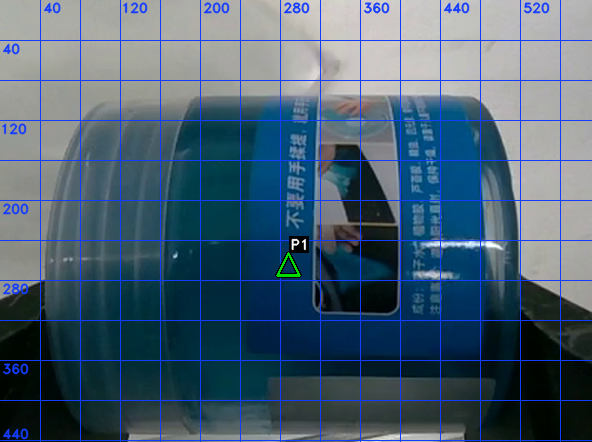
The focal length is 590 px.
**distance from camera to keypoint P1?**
8.2 centimeters

